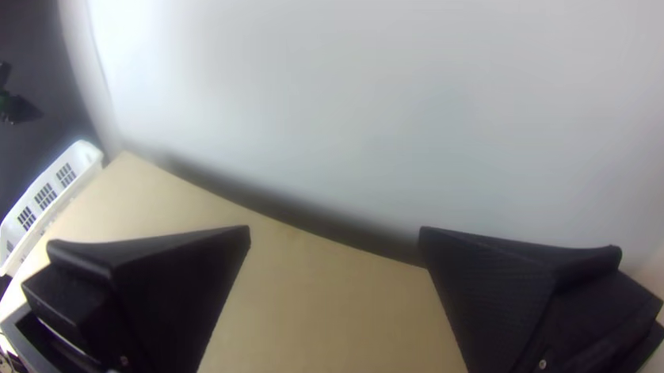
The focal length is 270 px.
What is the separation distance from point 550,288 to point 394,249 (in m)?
0.566

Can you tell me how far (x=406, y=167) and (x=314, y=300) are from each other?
10.07 inches

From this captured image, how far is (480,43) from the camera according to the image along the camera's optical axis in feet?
0.871

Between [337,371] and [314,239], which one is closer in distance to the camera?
[337,371]

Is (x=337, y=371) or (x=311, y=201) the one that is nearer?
(x=337, y=371)

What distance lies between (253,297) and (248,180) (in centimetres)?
33.6

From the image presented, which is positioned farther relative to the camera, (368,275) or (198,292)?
(368,275)

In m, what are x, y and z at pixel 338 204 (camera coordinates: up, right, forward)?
(-0.038, 0.014, 0.565)

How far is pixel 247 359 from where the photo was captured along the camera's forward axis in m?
0.312

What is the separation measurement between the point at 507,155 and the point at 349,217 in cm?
34.2

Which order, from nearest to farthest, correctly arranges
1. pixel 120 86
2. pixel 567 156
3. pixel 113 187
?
pixel 567 156 → pixel 113 187 → pixel 120 86

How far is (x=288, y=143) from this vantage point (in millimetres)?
512

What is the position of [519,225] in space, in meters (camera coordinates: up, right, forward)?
(-0.078, 0.341, 0.409)

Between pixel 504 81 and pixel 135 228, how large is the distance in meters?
0.691

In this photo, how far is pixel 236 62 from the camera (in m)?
0.438

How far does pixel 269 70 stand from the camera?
42.1cm

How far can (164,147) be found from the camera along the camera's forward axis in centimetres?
76.1

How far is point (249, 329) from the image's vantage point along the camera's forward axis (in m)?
0.345

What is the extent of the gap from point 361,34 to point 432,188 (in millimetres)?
271

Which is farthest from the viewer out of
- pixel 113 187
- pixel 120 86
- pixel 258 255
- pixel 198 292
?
pixel 120 86

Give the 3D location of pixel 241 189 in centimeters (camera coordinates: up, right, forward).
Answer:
(-1.1, -23.8, 68.9)

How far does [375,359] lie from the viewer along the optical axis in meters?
0.316

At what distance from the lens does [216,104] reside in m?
0.527
